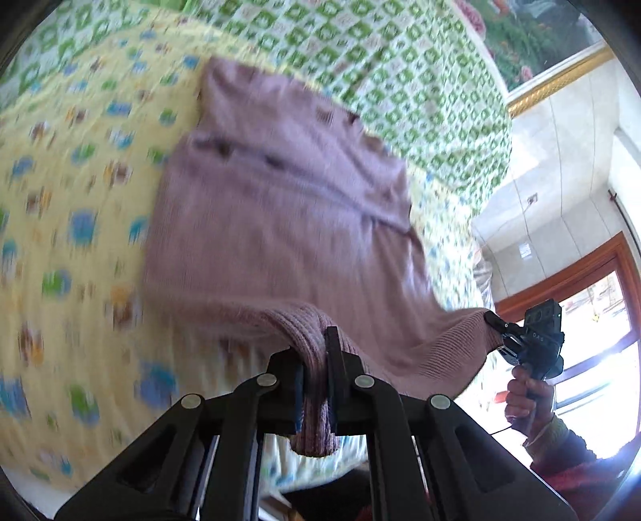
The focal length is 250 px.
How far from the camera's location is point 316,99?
41.3 cm

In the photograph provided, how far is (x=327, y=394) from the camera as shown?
9.1 cm

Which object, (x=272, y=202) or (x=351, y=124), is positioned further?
(x=351, y=124)

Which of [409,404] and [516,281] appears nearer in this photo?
[409,404]

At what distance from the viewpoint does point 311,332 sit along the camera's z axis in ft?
0.35

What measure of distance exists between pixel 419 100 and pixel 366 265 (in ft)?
1.68

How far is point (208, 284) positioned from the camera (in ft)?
0.66

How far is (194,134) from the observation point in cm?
25.0

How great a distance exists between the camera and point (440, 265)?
1.868 feet

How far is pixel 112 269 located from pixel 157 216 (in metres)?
0.07

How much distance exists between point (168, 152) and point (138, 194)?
0.07m

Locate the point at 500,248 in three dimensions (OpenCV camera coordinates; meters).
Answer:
(1.707, -0.150, 1.813)

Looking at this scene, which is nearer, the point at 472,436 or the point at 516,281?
the point at 472,436

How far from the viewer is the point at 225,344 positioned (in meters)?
0.19

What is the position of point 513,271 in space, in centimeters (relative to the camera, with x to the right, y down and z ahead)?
(182.1, 6.5, 173.3)

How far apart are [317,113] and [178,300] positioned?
1.327 feet

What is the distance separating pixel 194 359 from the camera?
0.544 feet

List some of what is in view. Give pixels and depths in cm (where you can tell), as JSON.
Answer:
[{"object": "yellow bear-print sheet", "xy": [72, 249]}, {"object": "mauve knit sweater", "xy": [280, 224], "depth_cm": 28.7}]
